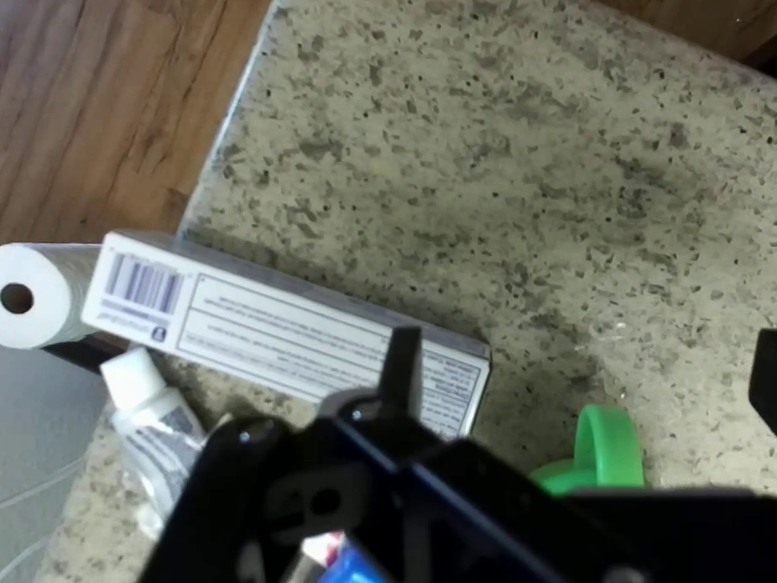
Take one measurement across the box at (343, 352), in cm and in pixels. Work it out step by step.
True size ≈ 14.0 cm
Edge pixels: (94, 270), (480, 398)
Size in the image = √((480 − 94)² + (398 − 270)²) = 407 px
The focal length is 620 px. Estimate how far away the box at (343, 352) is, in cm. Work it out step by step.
Depth = focal length × true size / size in the image = 620 × 14.0 / 407 = 21.3 cm
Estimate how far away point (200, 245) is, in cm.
23.7
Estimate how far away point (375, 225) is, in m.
0.241
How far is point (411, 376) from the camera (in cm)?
13.0
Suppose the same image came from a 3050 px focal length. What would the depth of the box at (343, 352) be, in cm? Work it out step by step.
Depth = focal length × true size / size in the image = 3050 × 14.0 / 407 = 104.9 cm
